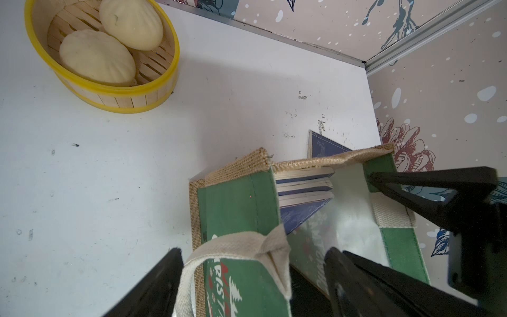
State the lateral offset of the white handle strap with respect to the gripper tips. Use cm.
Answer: Left: 0.7 centimeters
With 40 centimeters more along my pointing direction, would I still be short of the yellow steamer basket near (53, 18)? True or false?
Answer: False
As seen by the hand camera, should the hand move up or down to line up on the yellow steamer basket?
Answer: Up
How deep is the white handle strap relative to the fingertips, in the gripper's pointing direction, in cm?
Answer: 1.7 centimeters
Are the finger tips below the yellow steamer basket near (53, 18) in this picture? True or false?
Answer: True
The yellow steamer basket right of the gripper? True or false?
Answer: False
